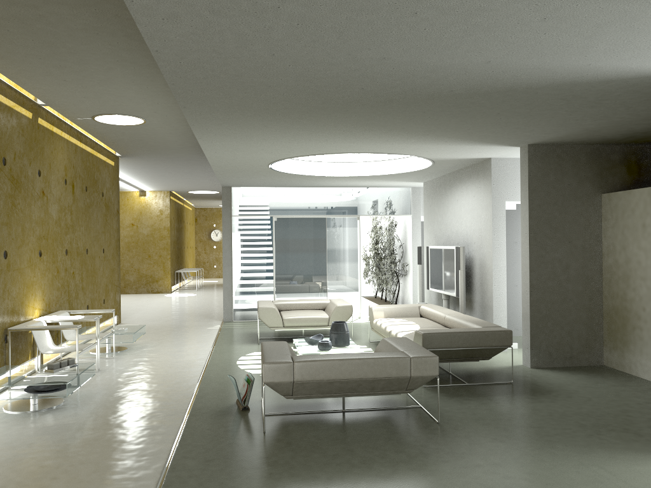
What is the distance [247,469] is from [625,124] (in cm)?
488

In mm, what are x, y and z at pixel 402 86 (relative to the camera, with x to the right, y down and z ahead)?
(575, -1181, 4231)

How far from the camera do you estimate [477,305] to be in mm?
8364

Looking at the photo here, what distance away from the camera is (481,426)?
468 cm

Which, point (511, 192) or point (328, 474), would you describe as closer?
point (328, 474)

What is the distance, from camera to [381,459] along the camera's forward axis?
13.1 ft

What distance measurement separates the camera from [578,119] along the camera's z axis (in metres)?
5.45

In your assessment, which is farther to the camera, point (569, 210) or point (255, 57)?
point (569, 210)

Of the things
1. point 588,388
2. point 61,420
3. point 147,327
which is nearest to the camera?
point 61,420

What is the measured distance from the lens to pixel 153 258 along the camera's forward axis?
18.0 meters

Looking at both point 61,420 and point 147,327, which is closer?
point 61,420

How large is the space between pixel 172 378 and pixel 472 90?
178 inches

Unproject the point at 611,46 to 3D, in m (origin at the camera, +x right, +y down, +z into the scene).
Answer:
(1.72, -1.19, 3.40)

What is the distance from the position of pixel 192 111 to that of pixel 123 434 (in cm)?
277

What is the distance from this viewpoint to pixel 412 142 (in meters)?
6.59

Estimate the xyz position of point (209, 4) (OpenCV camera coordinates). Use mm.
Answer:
(-566, -1168, 2752)

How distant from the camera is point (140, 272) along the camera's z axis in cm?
1798

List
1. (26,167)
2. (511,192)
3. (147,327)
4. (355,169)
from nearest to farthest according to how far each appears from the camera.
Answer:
1. (26,167)
2. (511,192)
3. (355,169)
4. (147,327)

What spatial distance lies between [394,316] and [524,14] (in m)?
5.95

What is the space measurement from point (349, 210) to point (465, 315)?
482 centimetres

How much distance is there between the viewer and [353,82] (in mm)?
4100

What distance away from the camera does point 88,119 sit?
7.83 m

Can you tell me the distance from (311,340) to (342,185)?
4.72 m
